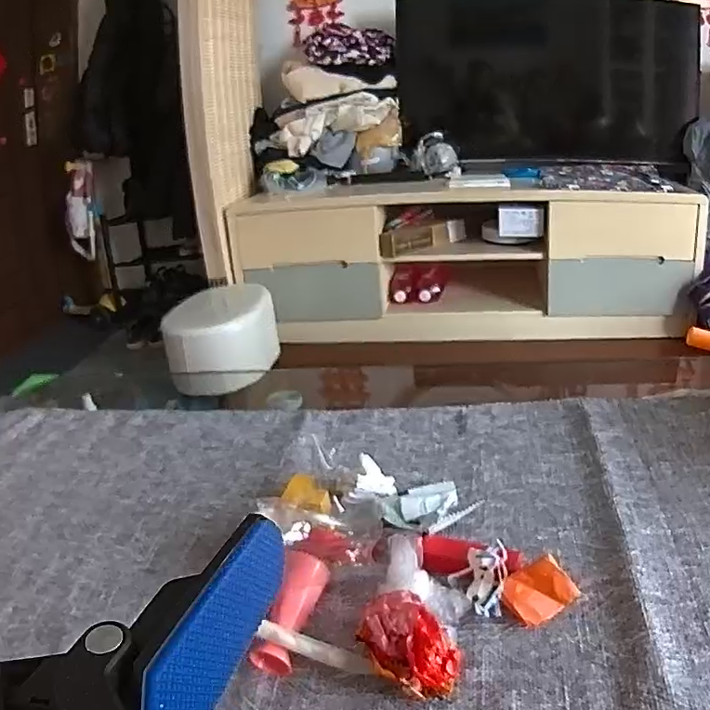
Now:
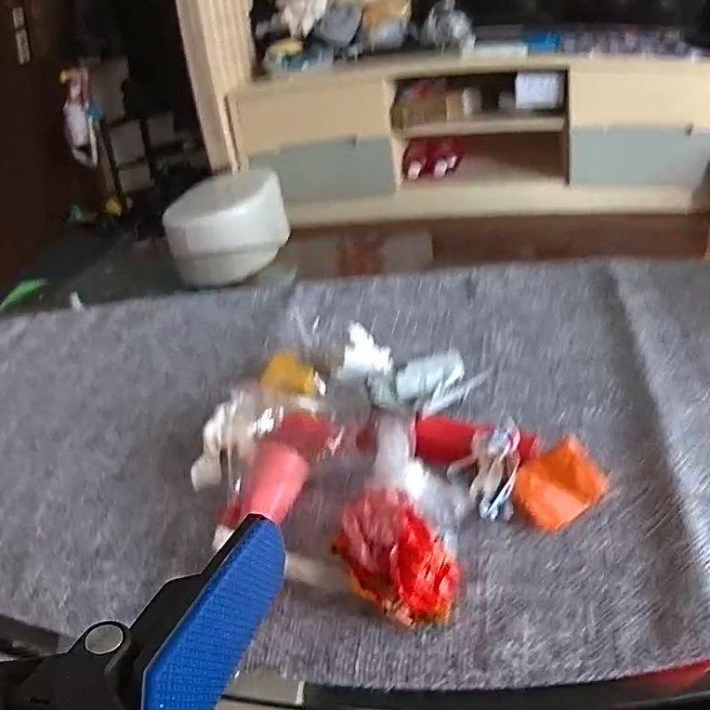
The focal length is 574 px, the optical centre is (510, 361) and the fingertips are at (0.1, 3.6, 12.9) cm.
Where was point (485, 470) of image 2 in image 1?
[479, 579]
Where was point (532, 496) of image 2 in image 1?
[517, 600]
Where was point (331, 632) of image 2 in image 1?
[353, 705]
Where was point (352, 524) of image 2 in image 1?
[374, 619]
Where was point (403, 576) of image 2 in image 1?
[417, 658]
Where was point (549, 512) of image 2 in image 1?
[532, 612]
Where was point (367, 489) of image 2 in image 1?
[383, 592]
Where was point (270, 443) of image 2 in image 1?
[297, 553]
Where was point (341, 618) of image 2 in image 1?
[361, 694]
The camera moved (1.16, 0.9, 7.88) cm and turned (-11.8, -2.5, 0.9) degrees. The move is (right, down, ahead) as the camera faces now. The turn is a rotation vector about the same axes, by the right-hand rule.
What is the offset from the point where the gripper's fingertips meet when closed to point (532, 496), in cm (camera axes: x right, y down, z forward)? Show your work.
Match in image 1: (517, 600)
Lens distortion: too large to triangulate
Estimated depth ≈ 31.4 cm
Right of the camera = (x - centre x) * depth / focal length = (532 - 510) * 31.4 / 574 = 1.2 cm
Down from the camera = (y - centre y) * depth / focal length = (496 - 361) * 31.4 / 574 = 7.4 cm
From the fingertips = (right, down, depth) - fingertips = (1.2, 7.4, 31.4) - (0.1, 3.6, 12.9) = (1.1, 3.8, 18.5) cm
Between the fingers? no
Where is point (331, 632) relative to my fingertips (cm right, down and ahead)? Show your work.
Match in image 1: (353, 705)
Lens distortion: too large to triangulate
Estimated depth ≈ 26.1 cm
Right of the camera ≈ -9.2 cm
Down from the camera ≈ 13.9 cm
From the fingertips = (right, down, depth) - fingertips = (-9.2, 13.9, 26.1) - (0.1, 3.6, 12.9) = (-9.3, 10.3, 13.2) cm
Between the fingers? no
